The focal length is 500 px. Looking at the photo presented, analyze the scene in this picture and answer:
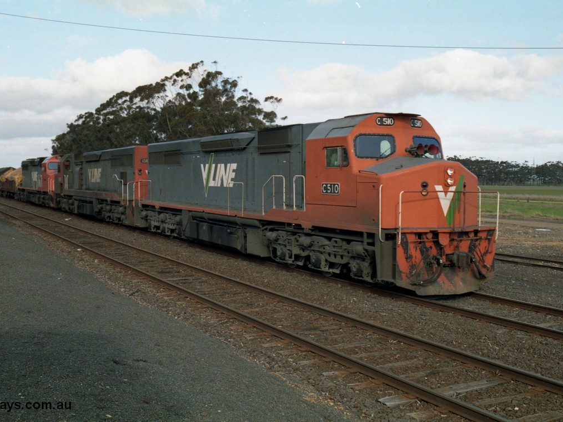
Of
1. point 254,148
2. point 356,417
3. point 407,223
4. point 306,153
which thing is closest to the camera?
point 356,417

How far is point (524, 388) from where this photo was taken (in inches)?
211

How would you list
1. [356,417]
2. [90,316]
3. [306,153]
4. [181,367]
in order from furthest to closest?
[306,153] → [90,316] → [181,367] → [356,417]

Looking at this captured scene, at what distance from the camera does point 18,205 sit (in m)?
35.6

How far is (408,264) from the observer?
8815 millimetres

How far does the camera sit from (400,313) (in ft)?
27.3

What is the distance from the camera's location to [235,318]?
315 inches

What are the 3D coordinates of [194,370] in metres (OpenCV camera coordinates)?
(-0.98, 1.79, 5.57)

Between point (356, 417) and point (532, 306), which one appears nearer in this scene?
point (356, 417)

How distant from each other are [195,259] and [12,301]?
5.98 meters

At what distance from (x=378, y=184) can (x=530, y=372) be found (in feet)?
13.0

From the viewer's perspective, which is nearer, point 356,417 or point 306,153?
point 356,417

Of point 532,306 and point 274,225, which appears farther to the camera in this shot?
point 274,225

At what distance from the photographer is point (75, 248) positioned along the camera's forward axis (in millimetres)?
15457

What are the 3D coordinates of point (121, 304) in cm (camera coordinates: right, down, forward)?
(-273, 159, 847)

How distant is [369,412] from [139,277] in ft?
24.5

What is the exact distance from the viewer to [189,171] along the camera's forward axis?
16.3 meters

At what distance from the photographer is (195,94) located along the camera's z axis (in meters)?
47.2

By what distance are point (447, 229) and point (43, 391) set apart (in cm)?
698

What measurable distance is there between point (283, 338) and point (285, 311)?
1.44 meters

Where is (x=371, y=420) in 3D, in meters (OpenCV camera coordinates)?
(0.84, 1.96, 4.71)

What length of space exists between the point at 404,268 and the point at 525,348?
250 centimetres

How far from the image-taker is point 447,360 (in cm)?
617
